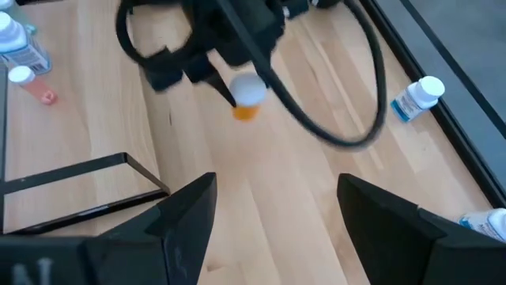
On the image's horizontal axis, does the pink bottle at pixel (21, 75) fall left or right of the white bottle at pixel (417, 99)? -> Left.
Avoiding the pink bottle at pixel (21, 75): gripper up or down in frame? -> Down.
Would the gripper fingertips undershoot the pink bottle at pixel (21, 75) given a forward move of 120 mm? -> Yes.
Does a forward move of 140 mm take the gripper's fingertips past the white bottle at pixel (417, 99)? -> No.
